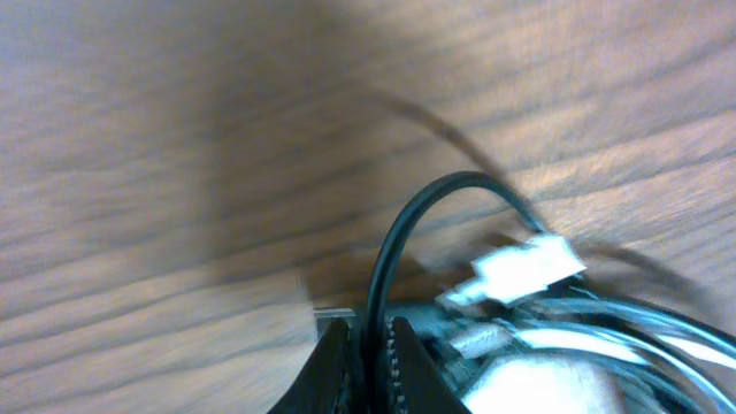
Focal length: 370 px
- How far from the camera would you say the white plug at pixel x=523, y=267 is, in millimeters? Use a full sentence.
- Relative to the camera, the white plug at pixel x=523, y=267 sits at a depth of 129 mm.
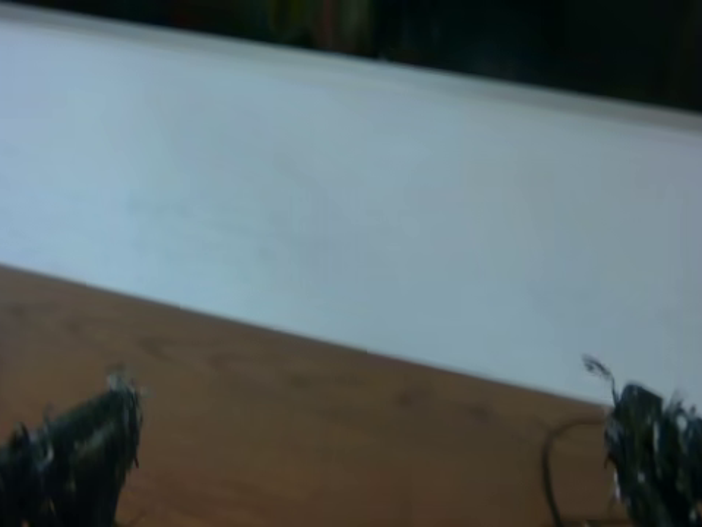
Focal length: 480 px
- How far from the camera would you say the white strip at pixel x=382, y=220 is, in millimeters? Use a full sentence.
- Relative to the camera, the white strip at pixel x=382, y=220 sits at a depth of 613 mm.
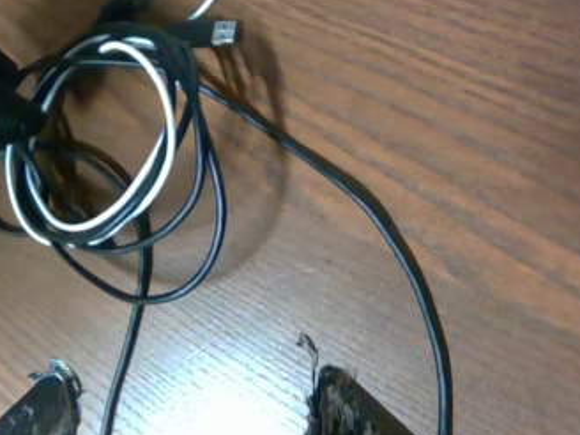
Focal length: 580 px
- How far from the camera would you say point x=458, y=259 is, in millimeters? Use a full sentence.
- Relative to the camera, point x=458, y=259 sits at a depth of 272 mm.
